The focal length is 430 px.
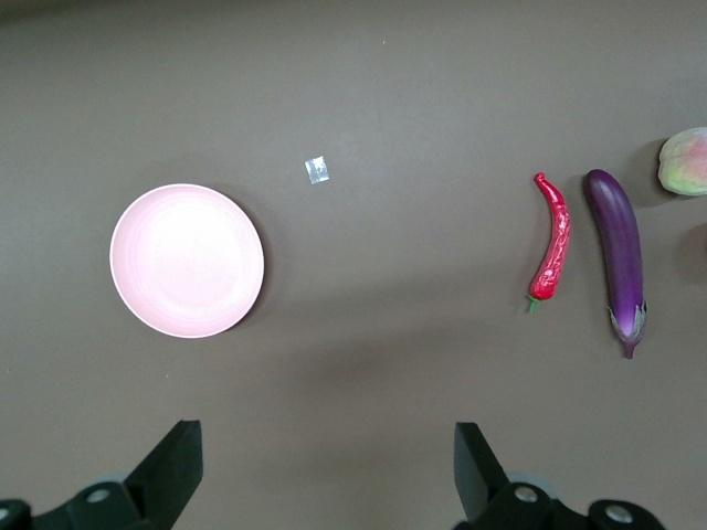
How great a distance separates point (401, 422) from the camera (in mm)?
593

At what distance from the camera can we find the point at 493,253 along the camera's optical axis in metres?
0.56

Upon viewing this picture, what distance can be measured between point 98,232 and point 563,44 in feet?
2.10

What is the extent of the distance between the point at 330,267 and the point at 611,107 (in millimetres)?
406

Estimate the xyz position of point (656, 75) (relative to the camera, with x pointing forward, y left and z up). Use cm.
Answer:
(52.3, -36.9, 23.9)

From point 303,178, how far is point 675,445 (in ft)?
2.06

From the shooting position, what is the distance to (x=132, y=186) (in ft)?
1.82

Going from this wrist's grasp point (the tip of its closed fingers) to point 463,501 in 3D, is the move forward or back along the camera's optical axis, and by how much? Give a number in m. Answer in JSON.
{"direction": "back", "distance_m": 0.026}

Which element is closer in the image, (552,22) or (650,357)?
(552,22)

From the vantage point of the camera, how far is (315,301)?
0.57m

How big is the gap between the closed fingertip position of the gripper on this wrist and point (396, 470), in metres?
0.50

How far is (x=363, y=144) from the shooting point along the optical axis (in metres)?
0.54

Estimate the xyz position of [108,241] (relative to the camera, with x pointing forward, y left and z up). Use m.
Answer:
(0.567, 0.331, 0.038)

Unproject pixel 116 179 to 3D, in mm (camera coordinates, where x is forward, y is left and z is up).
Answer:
(555, 314, 118)

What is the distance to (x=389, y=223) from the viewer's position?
0.56 m

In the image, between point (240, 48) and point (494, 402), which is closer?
point (240, 48)

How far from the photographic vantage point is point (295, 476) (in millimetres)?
609

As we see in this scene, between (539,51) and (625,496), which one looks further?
(625,496)

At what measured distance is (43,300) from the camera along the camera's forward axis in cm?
58.0

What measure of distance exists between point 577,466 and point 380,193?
0.47 meters

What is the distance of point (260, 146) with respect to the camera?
54.5 centimetres

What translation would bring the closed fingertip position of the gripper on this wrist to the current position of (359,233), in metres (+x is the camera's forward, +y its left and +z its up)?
(0.394, -0.014, 0.109)

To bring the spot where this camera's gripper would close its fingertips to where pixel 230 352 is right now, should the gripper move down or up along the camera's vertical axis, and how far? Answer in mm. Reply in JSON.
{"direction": "down", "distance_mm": 51}

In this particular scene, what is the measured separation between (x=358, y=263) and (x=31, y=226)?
0.44 meters

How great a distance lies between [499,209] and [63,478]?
2.373 ft
